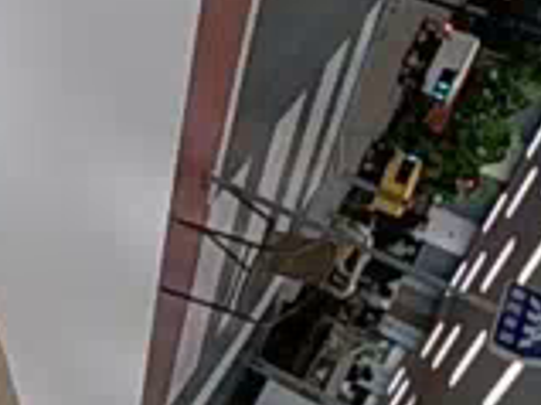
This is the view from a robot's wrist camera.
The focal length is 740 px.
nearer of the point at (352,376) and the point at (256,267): the point at (256,267)
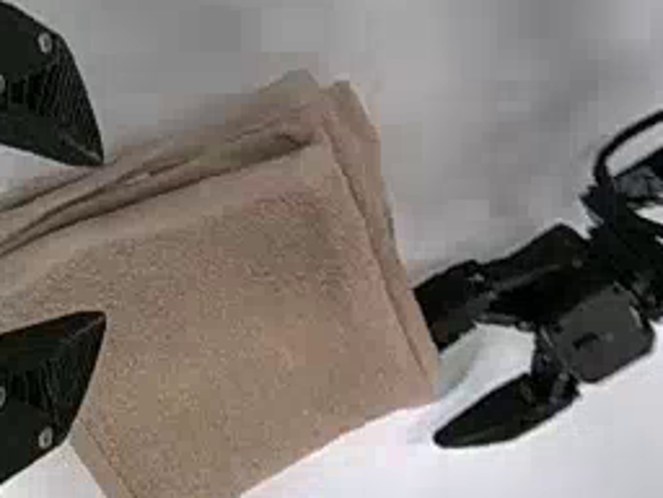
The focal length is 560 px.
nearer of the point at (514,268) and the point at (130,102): the point at (130,102)
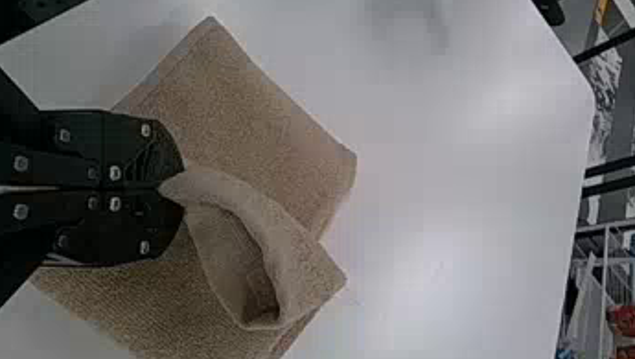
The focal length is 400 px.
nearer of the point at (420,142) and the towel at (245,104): the towel at (245,104)
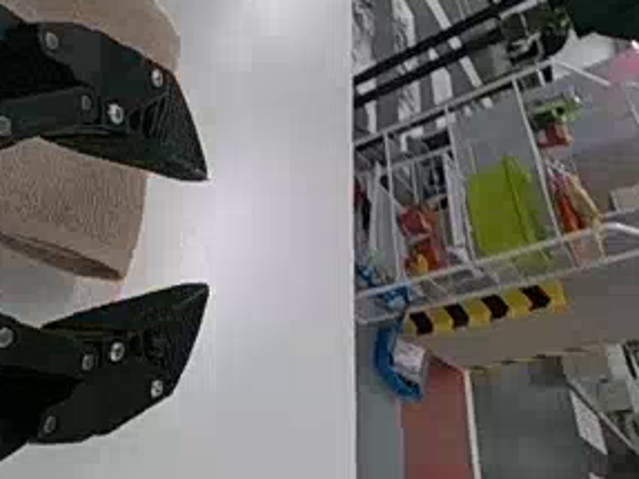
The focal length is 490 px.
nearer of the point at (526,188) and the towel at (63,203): the towel at (63,203)
